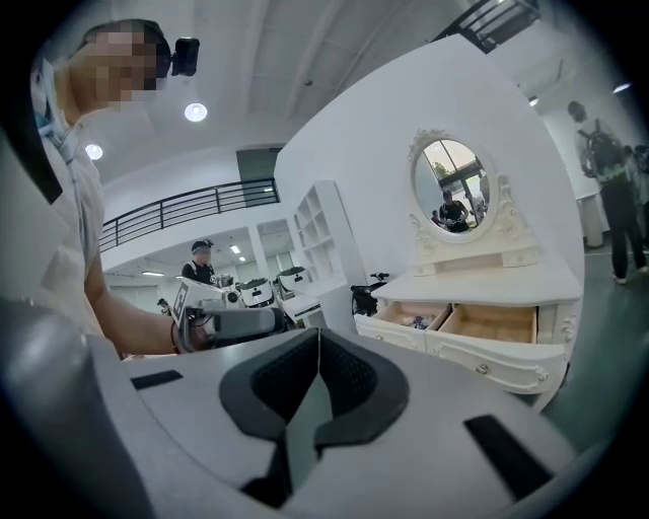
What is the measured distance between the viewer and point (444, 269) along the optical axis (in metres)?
0.809

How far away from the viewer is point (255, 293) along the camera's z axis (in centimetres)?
258.9

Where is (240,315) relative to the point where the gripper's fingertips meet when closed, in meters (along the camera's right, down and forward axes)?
(-0.085, 0.015, 0.046)

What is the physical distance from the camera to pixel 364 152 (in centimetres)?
117.9

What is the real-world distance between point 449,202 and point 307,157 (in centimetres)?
201.7

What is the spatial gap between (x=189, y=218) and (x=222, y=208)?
92.6 cm

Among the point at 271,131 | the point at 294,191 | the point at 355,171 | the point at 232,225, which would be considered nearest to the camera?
the point at 355,171

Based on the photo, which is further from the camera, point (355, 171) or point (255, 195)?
point (255, 195)

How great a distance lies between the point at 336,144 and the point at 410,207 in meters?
1.120

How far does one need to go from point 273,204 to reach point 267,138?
2285mm

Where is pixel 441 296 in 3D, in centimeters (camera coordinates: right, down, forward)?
(50.2, 17.6, 54.5)

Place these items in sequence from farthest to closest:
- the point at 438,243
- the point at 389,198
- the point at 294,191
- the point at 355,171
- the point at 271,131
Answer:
the point at 271,131 > the point at 294,191 > the point at 355,171 > the point at 389,198 > the point at 438,243

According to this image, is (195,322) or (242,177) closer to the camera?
(195,322)

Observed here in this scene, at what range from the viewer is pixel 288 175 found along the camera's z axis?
9.681ft

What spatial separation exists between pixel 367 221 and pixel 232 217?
3.434m

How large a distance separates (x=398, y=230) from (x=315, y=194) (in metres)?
0.998

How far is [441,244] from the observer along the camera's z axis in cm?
82.6

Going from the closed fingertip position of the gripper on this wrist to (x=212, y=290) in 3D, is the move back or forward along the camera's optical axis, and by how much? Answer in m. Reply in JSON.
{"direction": "forward", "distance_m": 0.098}

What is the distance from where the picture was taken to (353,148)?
1277 mm

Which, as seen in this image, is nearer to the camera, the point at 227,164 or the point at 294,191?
the point at 294,191

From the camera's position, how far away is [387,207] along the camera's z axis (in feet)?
3.810

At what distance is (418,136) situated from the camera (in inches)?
27.64

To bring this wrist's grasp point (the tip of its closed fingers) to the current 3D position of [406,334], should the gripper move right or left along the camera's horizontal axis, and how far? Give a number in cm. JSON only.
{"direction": "right", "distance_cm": 30.4}

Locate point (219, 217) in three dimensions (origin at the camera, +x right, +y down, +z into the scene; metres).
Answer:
(-2.600, -0.947, 3.360)

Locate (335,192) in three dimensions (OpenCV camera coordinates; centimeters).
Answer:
(13.3, -71.8, 166.6)

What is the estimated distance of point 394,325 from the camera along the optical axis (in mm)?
535

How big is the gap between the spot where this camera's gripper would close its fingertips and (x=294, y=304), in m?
1.536
